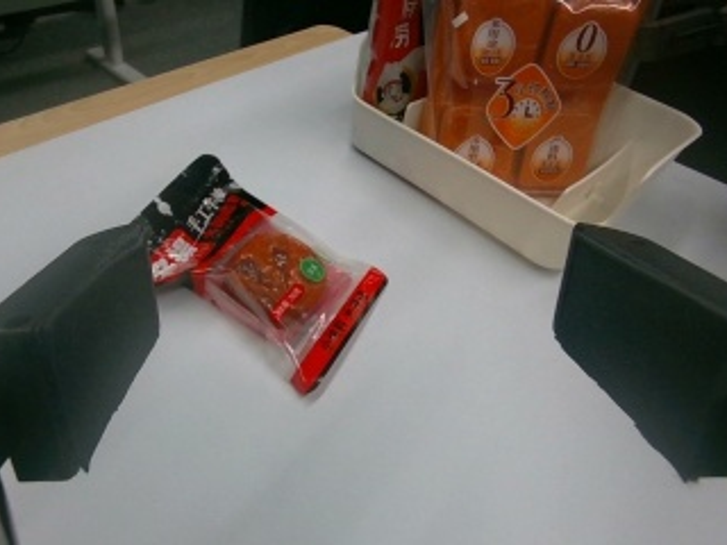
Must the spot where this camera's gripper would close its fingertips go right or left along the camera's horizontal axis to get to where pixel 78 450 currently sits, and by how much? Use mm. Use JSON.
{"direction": "left", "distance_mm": 36}

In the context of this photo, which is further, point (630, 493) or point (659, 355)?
point (630, 493)

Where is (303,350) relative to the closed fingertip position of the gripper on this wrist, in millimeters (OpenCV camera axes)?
(-30, 48, 164)

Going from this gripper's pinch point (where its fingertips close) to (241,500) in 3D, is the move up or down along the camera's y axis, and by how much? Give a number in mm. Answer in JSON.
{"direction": "down", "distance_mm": 109}

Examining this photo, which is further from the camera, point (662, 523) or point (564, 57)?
point (564, 57)

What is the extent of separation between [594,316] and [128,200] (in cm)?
33.2

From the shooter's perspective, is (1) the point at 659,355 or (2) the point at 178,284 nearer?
(1) the point at 659,355

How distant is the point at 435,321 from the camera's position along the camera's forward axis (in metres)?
0.320

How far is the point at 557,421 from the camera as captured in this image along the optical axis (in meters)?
0.286

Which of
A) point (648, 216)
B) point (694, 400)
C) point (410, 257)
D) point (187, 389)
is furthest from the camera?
point (648, 216)

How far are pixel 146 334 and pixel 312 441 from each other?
178mm

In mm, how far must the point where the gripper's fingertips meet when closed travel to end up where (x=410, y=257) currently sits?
251

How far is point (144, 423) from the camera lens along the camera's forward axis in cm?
23.5

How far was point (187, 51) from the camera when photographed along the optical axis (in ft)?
6.405

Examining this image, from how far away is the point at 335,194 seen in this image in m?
0.391

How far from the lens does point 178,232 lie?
29.9 centimetres

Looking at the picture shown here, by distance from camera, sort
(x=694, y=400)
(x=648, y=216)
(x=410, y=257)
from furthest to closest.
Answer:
(x=648, y=216), (x=410, y=257), (x=694, y=400)

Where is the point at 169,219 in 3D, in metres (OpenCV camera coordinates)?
(-0.121, -0.033, 0.298)

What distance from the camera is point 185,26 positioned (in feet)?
6.914

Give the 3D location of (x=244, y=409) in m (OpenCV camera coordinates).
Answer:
(-0.062, 0.071, 0.251)

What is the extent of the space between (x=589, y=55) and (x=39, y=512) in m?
0.430

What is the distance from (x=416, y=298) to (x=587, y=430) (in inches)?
4.86

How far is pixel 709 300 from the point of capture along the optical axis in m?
0.072

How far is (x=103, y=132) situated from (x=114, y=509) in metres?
0.306

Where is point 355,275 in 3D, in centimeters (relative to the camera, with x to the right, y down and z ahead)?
(-0.6, 0.2, 32.9)

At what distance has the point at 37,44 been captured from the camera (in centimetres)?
177.7

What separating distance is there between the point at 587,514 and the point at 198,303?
23.7cm
